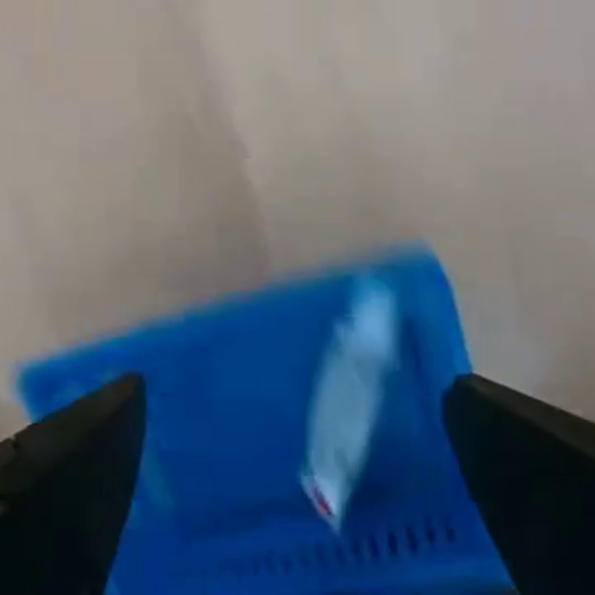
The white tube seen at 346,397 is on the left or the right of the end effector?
Right, that's it.

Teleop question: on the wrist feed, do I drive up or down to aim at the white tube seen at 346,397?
The answer is down.

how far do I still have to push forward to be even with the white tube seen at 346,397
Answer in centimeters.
Still 7 cm.

